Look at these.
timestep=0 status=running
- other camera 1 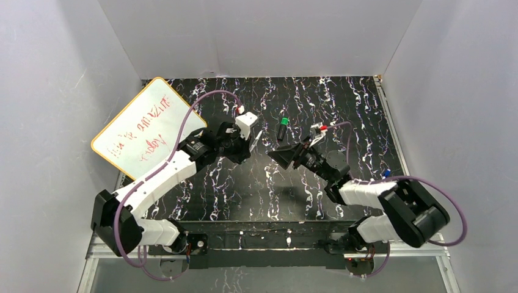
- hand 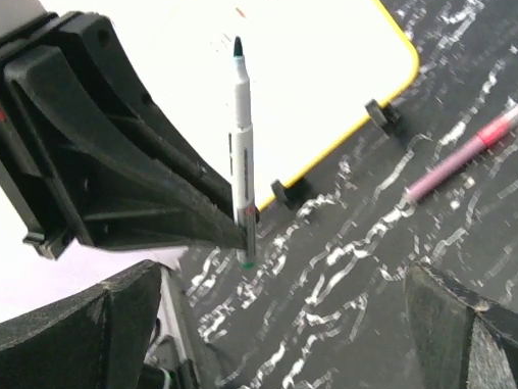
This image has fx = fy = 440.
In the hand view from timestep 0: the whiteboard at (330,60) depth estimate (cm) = 48.4
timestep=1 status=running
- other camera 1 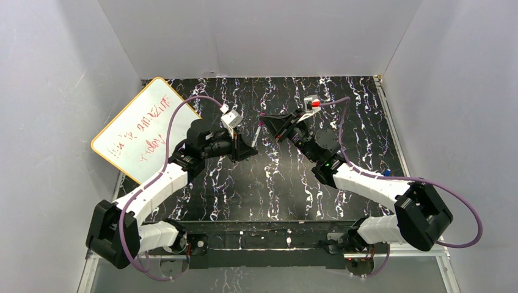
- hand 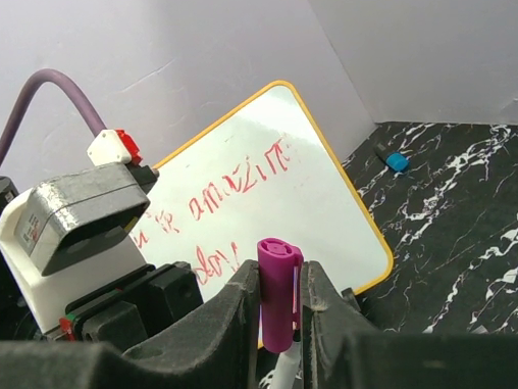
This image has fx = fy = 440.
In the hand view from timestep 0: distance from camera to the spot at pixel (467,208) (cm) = 33.2
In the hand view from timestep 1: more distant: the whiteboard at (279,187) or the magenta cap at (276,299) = whiteboard
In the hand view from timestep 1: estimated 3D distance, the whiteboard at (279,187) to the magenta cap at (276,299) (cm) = 40.7
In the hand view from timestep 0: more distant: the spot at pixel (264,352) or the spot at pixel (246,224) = spot at pixel (264,352)
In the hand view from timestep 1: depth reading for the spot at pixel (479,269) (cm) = 46.2
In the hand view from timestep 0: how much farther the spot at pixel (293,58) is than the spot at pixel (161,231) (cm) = 28.1
